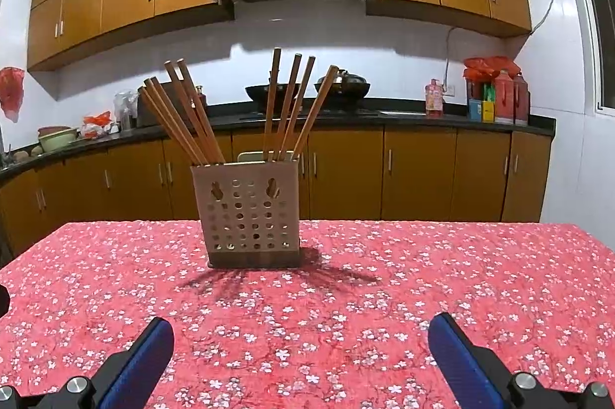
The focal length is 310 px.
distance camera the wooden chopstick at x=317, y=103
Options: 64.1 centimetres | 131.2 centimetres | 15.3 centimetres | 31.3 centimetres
31.3 centimetres
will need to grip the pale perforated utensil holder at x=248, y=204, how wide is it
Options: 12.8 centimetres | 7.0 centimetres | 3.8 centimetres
12.8 centimetres
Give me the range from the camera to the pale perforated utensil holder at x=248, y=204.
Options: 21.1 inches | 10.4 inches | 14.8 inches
14.8 inches
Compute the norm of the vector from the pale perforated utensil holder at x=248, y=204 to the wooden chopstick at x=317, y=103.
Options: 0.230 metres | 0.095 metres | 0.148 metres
0.148 metres
